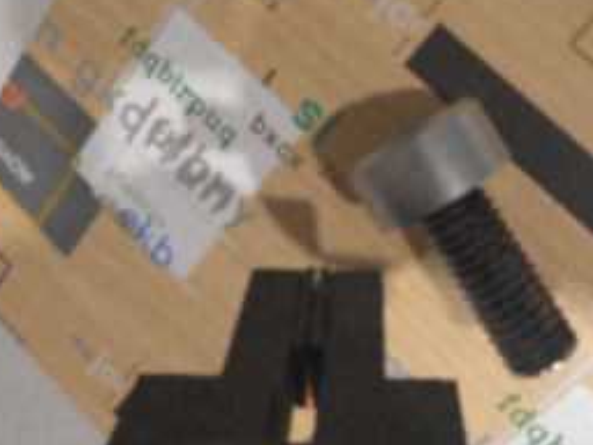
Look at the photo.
Tell me how far into the scene the surface at 35,295 sits, measured from the camera.
a: 60 centimetres
b: 14 centimetres
c: 37 centimetres
d: 22 centimetres
d
Tell me how far into the scene the surface at 112,281 sits, measured from the camera.
a: 21 centimetres
b: 31 centimetres
a
Tell me how far into the scene the bolt at pixel 469,230 sits, measured from the camera.
a: 3 centimetres
b: 2 centimetres
c: 6 centimetres
d: 13 centimetres
d
